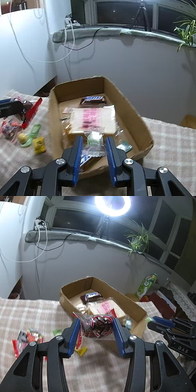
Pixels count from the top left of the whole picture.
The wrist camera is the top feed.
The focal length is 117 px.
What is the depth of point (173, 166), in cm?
18.3
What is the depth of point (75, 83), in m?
0.337
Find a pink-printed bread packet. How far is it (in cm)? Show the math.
Location: (92, 119)
Edge pixels: (68, 122), (115, 120)
Apparent size = √((115 - 68)² + (122 - 120)²) = 47 px
Real size ≈ 10.0 cm
Distance from the camera = focal length · real size / apparent size = 117 · 10.0 / 47 = 24.9 cm
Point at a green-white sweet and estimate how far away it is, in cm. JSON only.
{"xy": [95, 141], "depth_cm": 12.5}
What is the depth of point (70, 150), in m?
0.096
